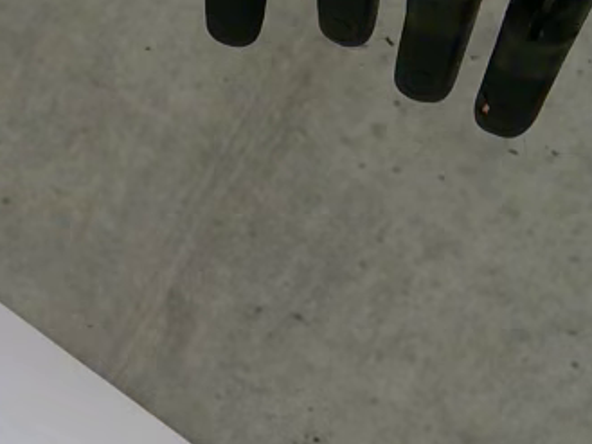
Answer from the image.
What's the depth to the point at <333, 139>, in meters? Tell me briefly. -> From the lens, the point at <333, 139> is about 0.679 meters away.
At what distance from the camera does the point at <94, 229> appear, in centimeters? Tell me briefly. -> The point at <94, 229> is at a depth of 73.3 centimeters.
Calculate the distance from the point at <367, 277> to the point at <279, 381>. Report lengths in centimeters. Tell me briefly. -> Going straight from the point at <367, 277> to the point at <279, 381> covers 13.1 centimeters.
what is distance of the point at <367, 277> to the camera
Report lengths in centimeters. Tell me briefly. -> The z-distance from the camera to the point at <367, 277> is 66.4 centimeters.
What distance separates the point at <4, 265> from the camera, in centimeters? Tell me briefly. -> In this image, the depth of the point at <4, 265> is roughly 75.7 centimeters.
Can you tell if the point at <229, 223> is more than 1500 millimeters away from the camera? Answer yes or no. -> No
